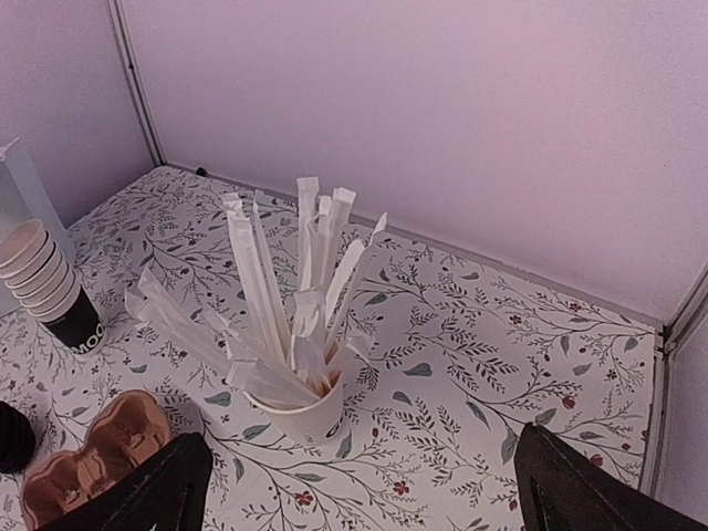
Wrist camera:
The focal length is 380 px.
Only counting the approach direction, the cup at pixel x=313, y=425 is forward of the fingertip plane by 0.144 m.
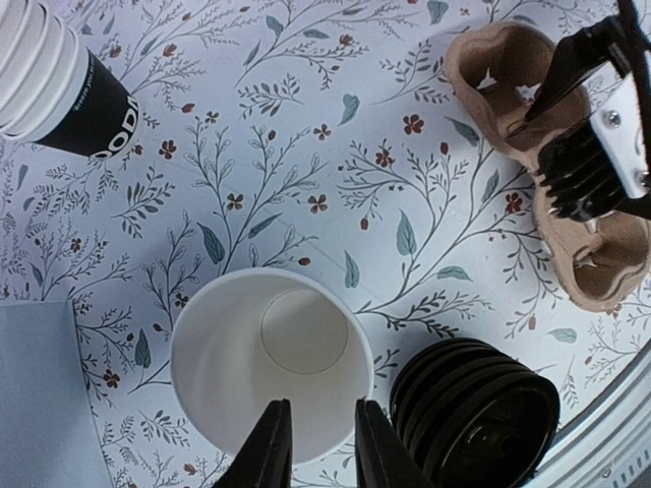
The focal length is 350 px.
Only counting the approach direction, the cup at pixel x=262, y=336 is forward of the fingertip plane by 0.120 m.
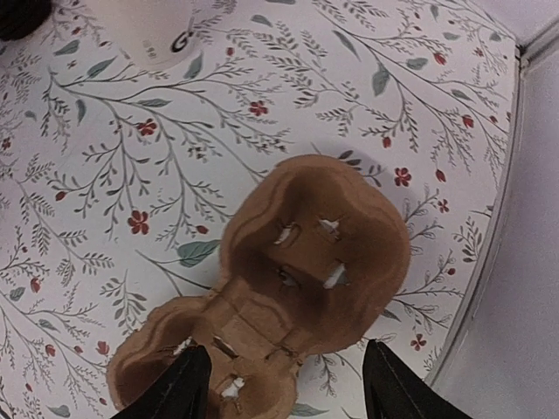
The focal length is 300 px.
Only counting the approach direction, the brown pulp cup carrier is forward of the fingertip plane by 0.112 m.
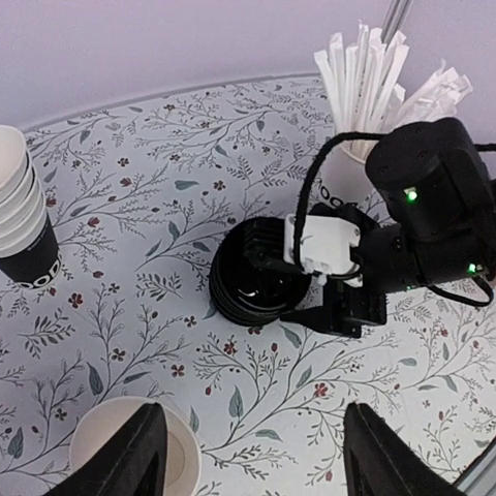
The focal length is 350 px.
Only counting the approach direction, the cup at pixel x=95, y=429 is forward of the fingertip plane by 0.064 m.
